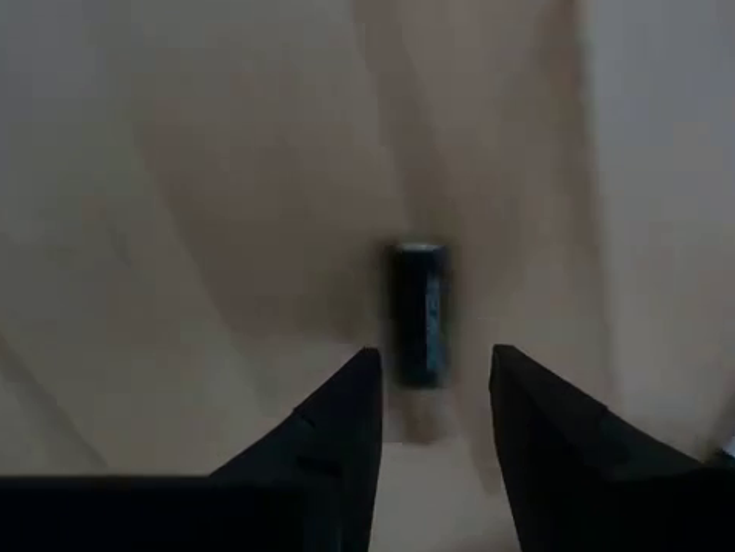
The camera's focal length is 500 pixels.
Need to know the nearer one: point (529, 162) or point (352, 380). Point (352, 380)
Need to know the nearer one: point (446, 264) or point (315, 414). Point (315, 414)
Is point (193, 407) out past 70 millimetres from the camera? Yes
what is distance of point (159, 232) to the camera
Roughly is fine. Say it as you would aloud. One hundred millimetres
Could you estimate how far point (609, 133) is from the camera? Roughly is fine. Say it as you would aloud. One hundred seven millimetres
